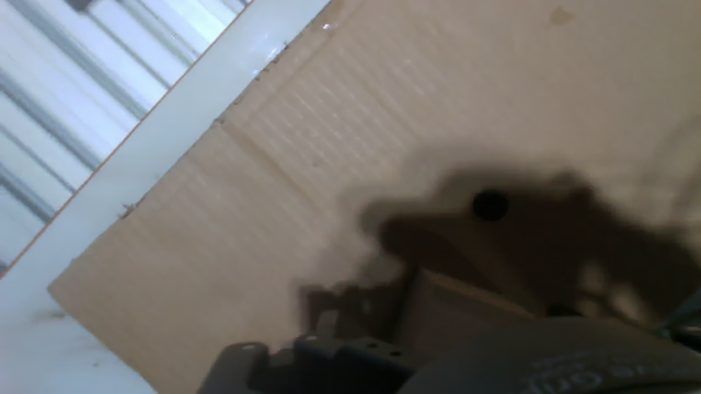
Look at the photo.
The point at (93, 175) is how far from the camera? No need to be exact. Use a full sentence.
The photo places the point at (93, 175) at a depth of 31 centimeters.
At which pixel can you see the light-tan block, and how far away, in cm? Write "unknown" for anything that's not in the picture.
(471, 309), 26 centimeters
Work out how far the cardboard at (328, 109) is from the camera's viewpoint. No need to be exact. Use a full sentence. Write "unknown" for anything that's not in the picture.
In camera coordinates, the cardboard at (328, 109) has a depth of 30 centimeters.
